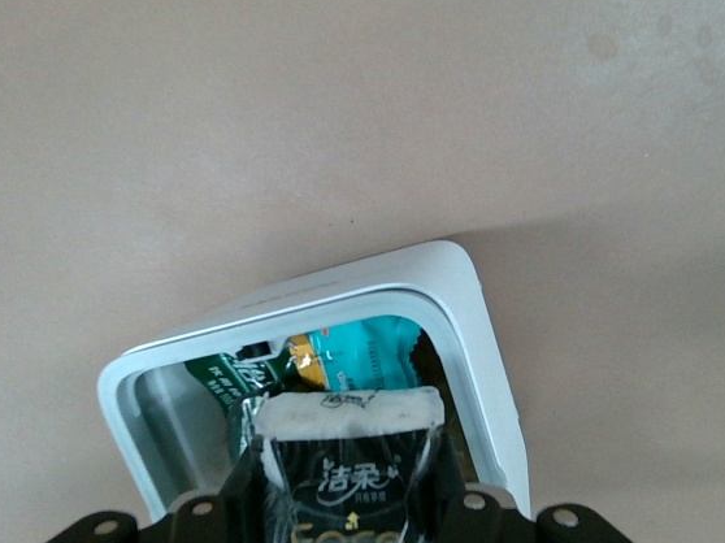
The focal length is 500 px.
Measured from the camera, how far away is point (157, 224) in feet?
1.040

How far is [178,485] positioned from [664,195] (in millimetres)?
260

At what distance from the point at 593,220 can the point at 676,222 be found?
0.038 m

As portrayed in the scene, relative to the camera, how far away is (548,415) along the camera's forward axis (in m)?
0.275

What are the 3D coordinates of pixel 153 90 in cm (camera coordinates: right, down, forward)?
(-12.0, -10.5, 29.5)

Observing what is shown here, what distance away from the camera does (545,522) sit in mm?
103

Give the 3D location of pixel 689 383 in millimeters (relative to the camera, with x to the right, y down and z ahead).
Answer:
(168, 58, 249)

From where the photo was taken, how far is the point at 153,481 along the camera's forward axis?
8.34 inches

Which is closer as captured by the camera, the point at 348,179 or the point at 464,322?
the point at 464,322

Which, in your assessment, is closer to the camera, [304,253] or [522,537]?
[522,537]

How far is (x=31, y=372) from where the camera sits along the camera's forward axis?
38.0 cm

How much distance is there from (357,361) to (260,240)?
140mm

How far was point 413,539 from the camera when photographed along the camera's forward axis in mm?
128

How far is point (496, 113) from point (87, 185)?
0.835ft

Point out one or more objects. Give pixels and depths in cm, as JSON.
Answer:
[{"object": "black wrapper", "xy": [355, 500], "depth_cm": 12.8}, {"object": "teal packet", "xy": [369, 346], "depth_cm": 17.9}]

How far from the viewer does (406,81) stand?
25.4 centimetres

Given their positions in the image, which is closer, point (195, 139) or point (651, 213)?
point (651, 213)

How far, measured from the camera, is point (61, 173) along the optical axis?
329 mm
